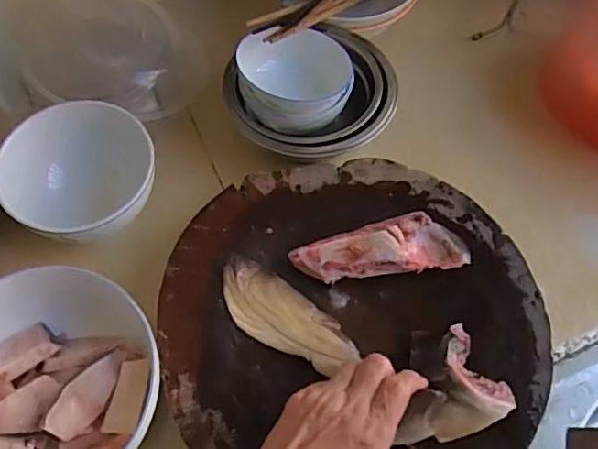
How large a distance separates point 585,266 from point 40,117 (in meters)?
0.526

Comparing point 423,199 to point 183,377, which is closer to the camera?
point 183,377

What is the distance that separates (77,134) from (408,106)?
1.107 feet

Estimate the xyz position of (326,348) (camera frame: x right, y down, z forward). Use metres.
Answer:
(0.021, 0.094, 0.442)

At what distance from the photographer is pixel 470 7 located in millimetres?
729

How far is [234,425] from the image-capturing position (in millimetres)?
427

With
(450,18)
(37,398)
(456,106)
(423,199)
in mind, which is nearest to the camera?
(37,398)

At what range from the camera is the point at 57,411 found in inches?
16.06

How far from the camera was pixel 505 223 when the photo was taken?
0.583m

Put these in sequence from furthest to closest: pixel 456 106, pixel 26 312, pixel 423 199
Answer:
1. pixel 456 106
2. pixel 423 199
3. pixel 26 312

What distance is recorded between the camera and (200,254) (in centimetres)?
49.1

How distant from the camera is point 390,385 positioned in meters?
0.391

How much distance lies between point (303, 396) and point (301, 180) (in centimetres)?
20.7

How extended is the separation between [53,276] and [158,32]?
29.1 cm

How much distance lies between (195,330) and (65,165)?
20.1 centimetres

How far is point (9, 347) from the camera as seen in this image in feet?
1.481

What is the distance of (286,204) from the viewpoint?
0.521m

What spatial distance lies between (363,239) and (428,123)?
20.4 cm

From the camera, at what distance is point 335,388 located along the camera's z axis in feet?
1.301

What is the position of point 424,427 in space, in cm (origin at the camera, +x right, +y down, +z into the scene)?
(8.9, 14.5, 42.1)

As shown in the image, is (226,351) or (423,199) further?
(423,199)

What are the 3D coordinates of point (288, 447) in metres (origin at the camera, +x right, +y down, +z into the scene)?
(-0.007, 0.143, 0.375)

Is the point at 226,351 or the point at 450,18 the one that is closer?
the point at 226,351
